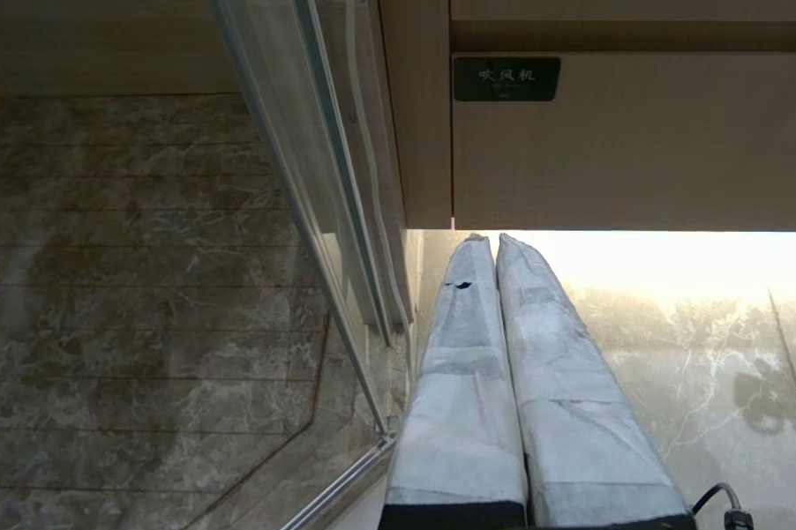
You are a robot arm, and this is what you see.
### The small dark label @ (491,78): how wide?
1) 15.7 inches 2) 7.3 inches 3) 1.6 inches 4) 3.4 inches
3

